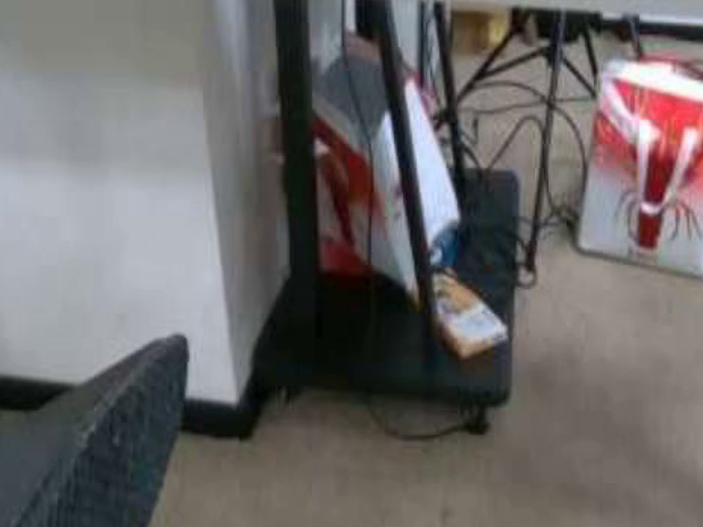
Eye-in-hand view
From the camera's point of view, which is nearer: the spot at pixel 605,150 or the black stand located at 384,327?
The black stand located at 384,327
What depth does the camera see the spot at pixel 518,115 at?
83.7 inches
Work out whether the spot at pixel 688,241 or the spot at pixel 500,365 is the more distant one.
The spot at pixel 688,241
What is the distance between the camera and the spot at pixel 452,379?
44.6 inches
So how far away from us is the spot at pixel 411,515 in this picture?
40.5 inches
